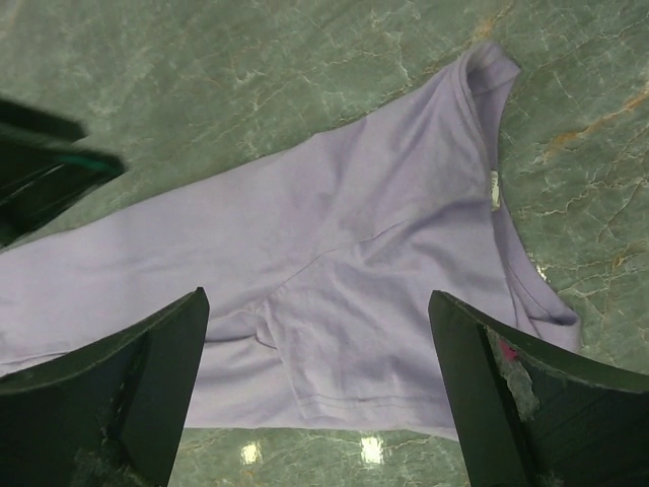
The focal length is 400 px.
Measured from the fingertips, the cloth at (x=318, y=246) is 7.1 in away.
